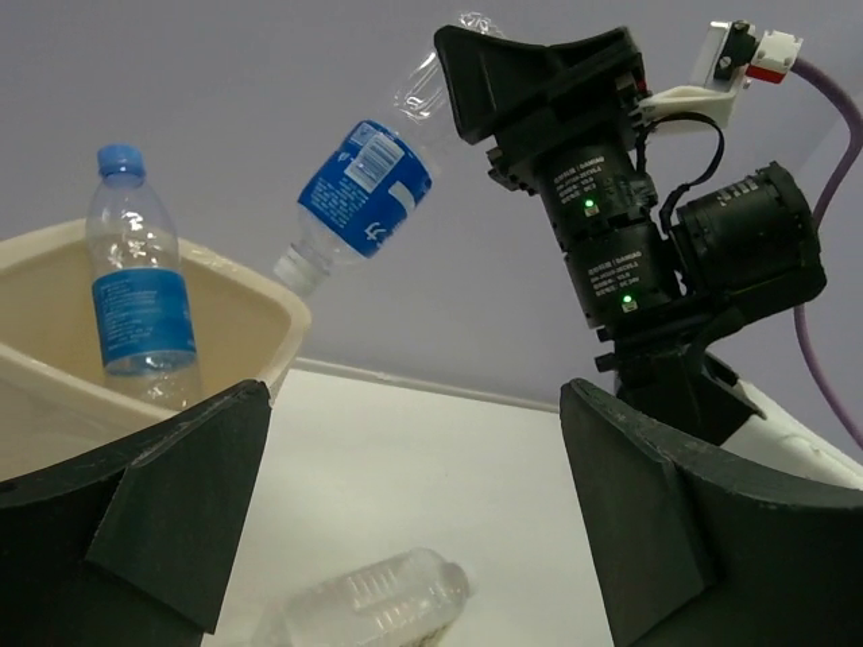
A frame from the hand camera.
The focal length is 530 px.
Q1. Which horizontal direction in the image must a gripper holding the blue cap at (117, 158) go to deliver it to the blue-labelled bottle at (382, 171), left or right? Answer in JSON.
A1. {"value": "right"}

Q2. Suppose the blue cap at (117, 158) stays put and the blue-labelled bottle at (382, 171) gets nudged toward it. Seen from the camera, does the blue-labelled bottle at (382, 171) slide right or left? Answer in JSON.
A2. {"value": "left"}

